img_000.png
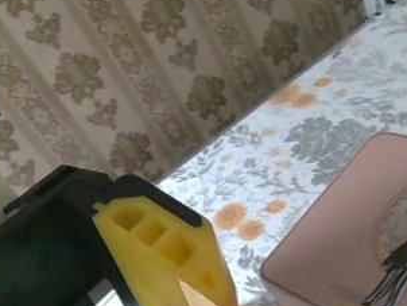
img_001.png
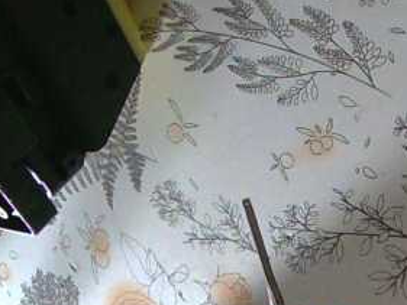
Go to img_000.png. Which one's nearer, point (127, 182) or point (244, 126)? point (127, 182)
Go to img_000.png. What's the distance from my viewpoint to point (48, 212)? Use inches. 7.5 inches
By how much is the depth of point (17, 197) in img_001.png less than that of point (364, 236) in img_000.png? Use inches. 9.0 inches
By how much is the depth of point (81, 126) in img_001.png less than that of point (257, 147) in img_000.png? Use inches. 19.2 inches
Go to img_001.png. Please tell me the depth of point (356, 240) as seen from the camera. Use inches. 7.0 inches
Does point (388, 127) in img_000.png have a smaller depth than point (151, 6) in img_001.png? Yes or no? no
